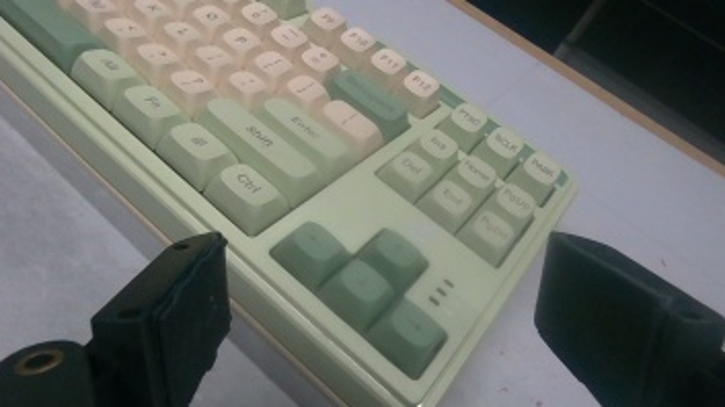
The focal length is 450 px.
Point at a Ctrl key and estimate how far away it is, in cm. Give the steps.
Position in the image: (241, 194)
Edges: (221, 173), (271, 223)
Size in pixels = sqrt((271 - 221)**2 + (223 - 173)**2) = 71 px
Physical size ~ 2.2 cm
Depth = focal length * physical size / size in pixels = 450 * 2.2 / 71 = 13.9 cm
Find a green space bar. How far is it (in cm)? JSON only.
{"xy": [48, 25], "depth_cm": 16.1}
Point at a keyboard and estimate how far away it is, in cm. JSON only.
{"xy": [263, 126], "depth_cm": 16.1}
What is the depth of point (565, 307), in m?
0.091
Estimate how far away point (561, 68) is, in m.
0.411
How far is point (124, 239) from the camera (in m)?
0.149
